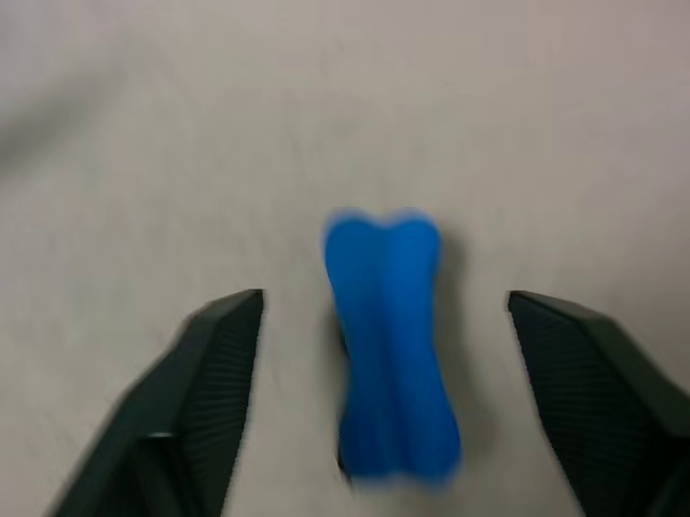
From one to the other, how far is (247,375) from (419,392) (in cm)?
4.4

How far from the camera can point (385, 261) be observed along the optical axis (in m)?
0.12

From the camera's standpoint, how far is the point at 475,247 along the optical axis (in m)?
0.14

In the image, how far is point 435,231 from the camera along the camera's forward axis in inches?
4.88

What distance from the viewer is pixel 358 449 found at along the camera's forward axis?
104 millimetres

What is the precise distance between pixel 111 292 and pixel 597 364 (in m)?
0.14

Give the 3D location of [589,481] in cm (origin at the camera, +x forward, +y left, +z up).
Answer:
(7.1, -4.2, -3.8)

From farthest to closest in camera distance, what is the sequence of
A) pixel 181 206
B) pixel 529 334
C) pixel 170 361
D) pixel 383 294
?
pixel 181 206, pixel 383 294, pixel 529 334, pixel 170 361

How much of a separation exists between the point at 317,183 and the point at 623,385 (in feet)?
0.37

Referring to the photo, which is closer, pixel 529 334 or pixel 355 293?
pixel 529 334

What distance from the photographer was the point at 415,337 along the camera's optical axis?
0.364ft

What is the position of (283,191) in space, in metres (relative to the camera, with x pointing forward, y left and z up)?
(0.154, 0.020, 0.024)

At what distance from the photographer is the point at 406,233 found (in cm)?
12.4

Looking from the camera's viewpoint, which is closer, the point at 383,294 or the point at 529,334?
the point at 529,334

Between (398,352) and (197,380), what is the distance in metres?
0.06

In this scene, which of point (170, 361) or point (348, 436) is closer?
point (170, 361)

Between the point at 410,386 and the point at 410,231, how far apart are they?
0.04 meters

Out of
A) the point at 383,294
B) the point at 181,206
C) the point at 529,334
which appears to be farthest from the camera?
the point at 181,206

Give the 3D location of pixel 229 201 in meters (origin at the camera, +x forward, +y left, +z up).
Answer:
(0.154, 0.040, 0.020)

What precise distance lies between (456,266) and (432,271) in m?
0.02

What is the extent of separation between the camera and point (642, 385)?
0.207 feet

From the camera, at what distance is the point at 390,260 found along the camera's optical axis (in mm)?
121

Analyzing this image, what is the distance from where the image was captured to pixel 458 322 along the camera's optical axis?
12.8 centimetres
